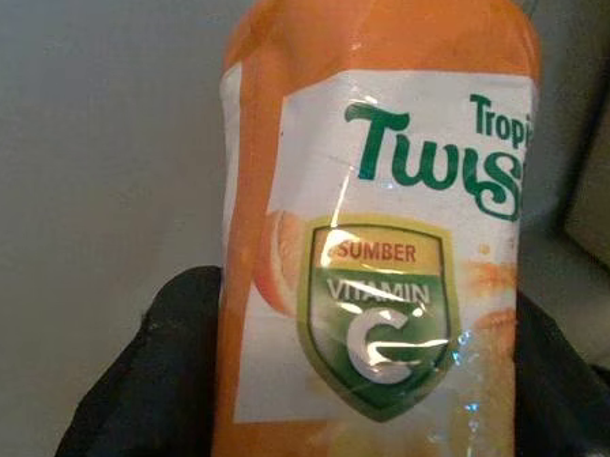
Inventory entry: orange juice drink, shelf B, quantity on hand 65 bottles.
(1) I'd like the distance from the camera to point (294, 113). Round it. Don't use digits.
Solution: Seven centimetres
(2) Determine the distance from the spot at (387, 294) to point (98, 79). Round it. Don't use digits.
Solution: Twenty-five centimetres
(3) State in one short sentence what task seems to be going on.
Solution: A gripper seems to be grasping or holding a bottle of orange drink.
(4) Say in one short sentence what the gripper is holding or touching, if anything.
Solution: The gripper appears to be holding an orange drink bottle with a white label.
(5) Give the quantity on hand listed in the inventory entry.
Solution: 65 bottles
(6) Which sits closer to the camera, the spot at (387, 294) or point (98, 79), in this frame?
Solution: The spot at (387, 294)
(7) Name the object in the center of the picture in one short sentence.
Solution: It is an orange Tropicana Twister drink bottle.
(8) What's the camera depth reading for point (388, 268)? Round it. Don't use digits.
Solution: Six centimetres
